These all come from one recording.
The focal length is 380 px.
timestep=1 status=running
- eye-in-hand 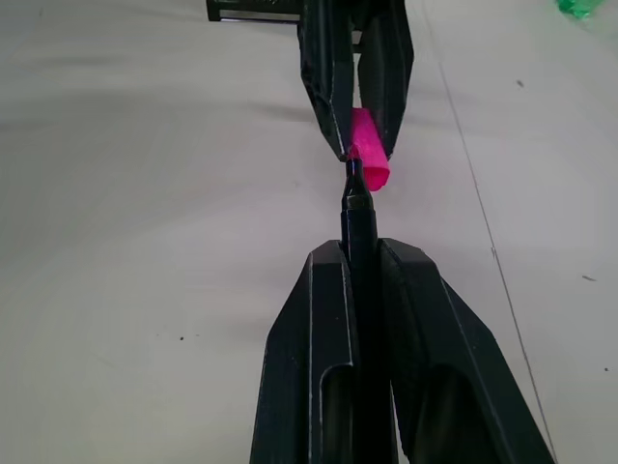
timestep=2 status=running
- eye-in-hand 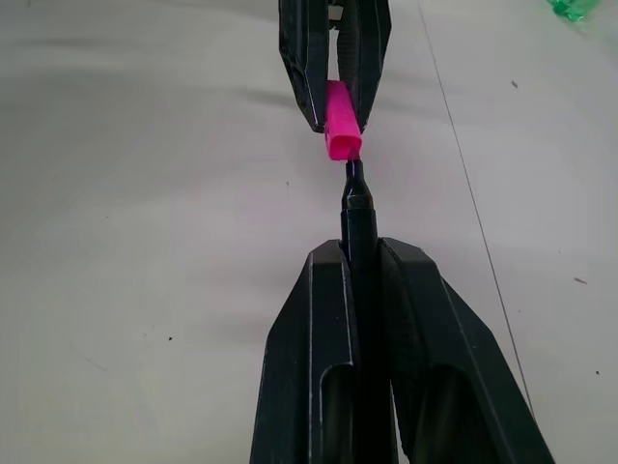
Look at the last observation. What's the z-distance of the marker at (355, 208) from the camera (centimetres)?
roughly 9.7 cm
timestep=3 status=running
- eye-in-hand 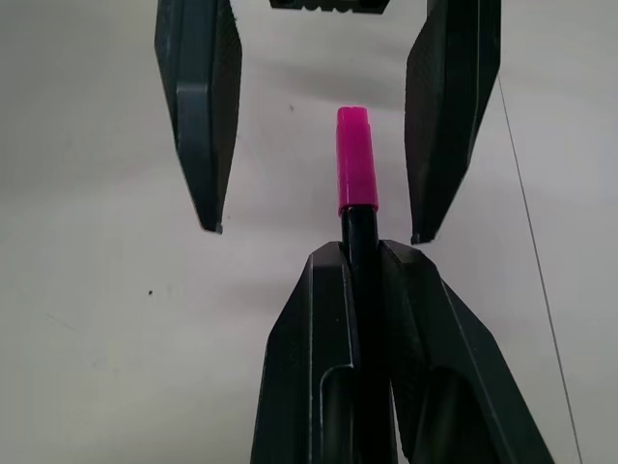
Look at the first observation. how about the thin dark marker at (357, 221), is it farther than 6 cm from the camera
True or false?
true
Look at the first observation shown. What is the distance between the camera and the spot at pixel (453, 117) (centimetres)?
roughly 31.8 cm
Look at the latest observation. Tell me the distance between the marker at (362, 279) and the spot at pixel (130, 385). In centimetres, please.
roughly 12.6 cm
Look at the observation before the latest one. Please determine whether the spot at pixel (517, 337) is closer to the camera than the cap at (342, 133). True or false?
false
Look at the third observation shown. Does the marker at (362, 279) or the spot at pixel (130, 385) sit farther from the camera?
the spot at pixel (130, 385)
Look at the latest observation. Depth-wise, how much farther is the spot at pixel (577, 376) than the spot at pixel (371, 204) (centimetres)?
roughly 10.5 cm
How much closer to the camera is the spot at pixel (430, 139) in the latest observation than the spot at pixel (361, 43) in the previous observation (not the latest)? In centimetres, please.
4.7 cm
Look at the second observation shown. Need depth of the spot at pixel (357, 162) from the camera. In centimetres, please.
roughly 10.8 cm
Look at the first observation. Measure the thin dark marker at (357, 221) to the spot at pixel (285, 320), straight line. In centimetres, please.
roughly 3.6 cm
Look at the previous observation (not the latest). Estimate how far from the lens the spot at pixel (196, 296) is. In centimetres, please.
roughly 20.6 cm
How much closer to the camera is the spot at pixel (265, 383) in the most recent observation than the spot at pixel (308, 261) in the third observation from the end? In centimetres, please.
2.8 cm
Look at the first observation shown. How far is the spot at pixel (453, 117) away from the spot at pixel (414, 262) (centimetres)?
roughly 28.3 cm
